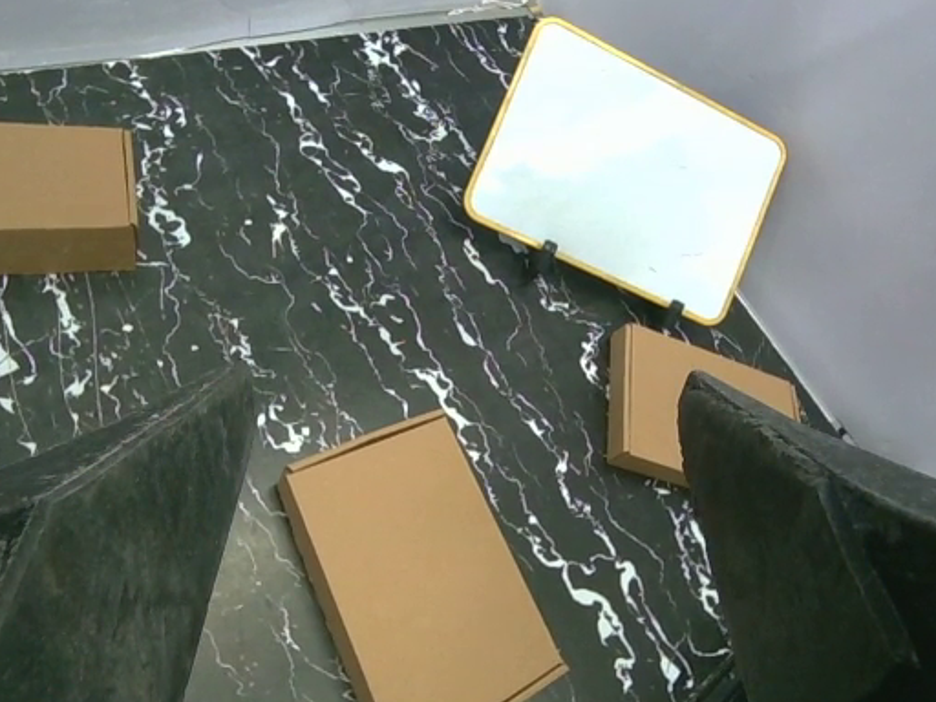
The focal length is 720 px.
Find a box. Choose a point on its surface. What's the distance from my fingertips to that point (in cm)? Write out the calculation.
Where the fingertips would meet: at (462, 385), depth ≈ 14.9 cm
Box: at (434, 618), depth ≈ 47.3 cm
Forward = object depth − fingertip depth = 47.3 − 14.9 = 32.4 cm
Right of the fingertips ≈ -2.3 cm
Down from the fingertips ≈ 19.7 cm
Distance = √(forward² + right² + down²) = √(32.4² + (-2.3)² + 19.7²) = 38.0 cm
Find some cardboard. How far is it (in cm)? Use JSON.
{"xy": [653, 362], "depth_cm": 67.0}
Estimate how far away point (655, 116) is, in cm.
70.9
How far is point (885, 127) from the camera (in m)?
0.688
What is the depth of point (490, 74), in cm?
83.8
